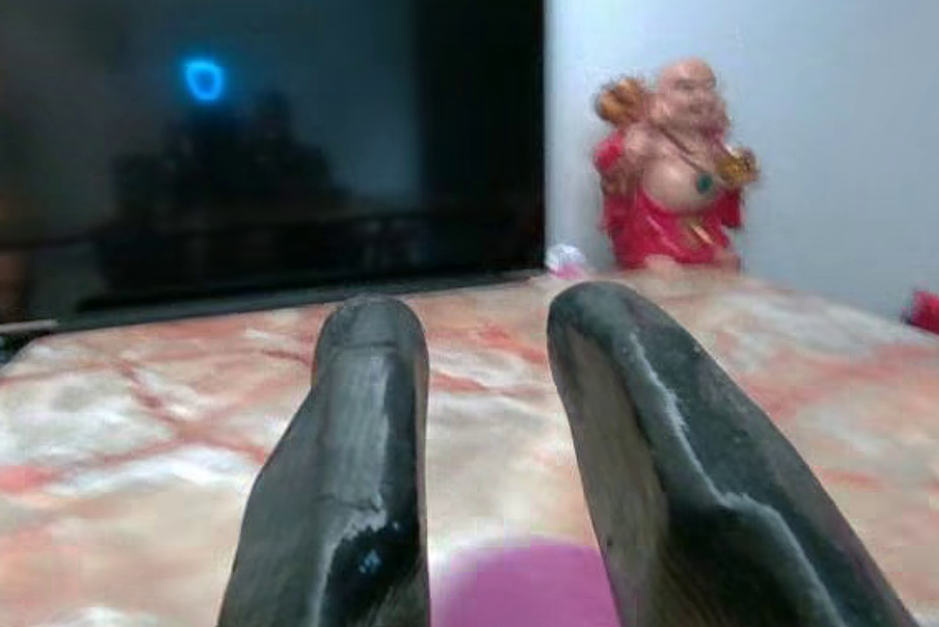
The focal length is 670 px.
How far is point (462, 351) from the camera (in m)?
0.643
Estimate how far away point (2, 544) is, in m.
0.373
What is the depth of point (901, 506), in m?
0.360
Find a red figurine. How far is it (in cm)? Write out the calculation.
Position in the image: (673, 180)
Opposite edges: (595, 164), (755, 164)
Size in pixels = 755 - 595 = 160 px
Actual size ~ 29.3 cm
Depth = focal length * actual size / size in pixels = 670 * 29.3 / 160 = 122.7 cm
